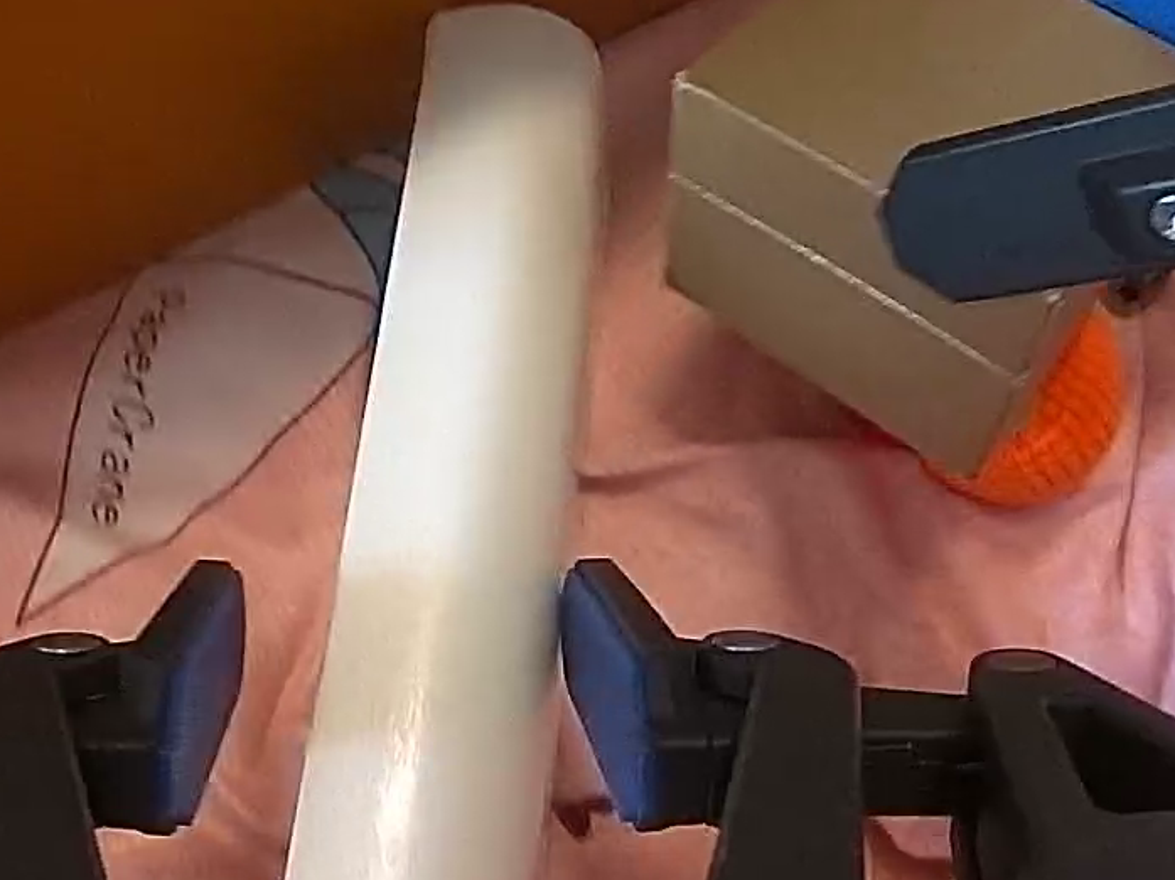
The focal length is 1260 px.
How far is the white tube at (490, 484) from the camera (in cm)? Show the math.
Actual size ≈ 2.7 cm
Edge pixels: (355, 461), (572, 498)
Size in the image = √((572 - 355)² + (498 - 461)²) = 220 px
Depth = focal length · actual size / size in the image = 1260 · 2.7 / 220 = 15.5 cm
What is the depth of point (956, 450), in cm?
15.5
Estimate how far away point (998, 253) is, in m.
0.124
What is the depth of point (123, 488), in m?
0.209
